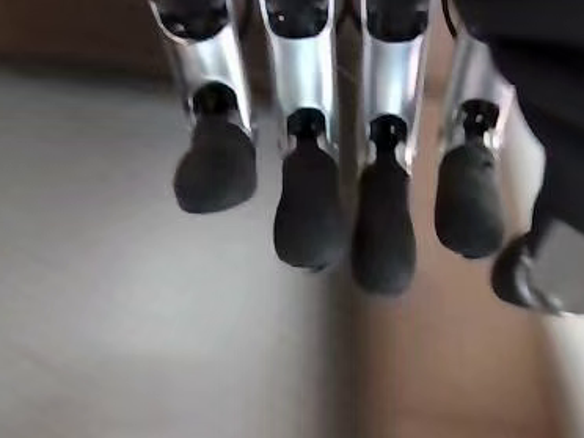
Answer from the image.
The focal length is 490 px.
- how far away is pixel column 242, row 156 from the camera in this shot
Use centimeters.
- It's 12.8 cm away.
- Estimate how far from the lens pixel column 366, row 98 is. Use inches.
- It's about 5.5 in away.
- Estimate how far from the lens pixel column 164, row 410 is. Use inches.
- The depth is 21.4 in.
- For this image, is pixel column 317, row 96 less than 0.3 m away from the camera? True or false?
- true
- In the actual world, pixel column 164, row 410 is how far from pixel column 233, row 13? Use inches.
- Roughly 20.3 in in a straight line.
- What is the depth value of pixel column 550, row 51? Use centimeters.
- Somewhere near 6.5 cm.
